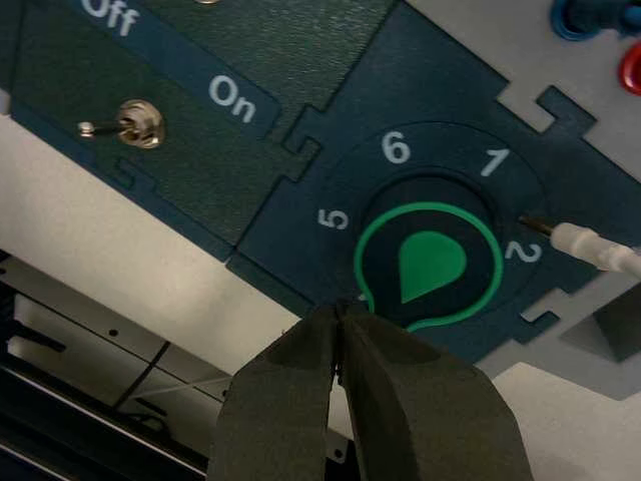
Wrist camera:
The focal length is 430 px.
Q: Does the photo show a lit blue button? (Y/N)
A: N
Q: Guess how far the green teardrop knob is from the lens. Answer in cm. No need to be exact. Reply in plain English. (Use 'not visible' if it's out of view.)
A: The camera sees the green teardrop knob at a depth of 12 centimetres.
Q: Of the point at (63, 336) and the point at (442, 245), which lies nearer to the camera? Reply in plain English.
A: Checking the point at (63, 336) against the point at (442, 245), the one with less depth is the point at (442, 245).
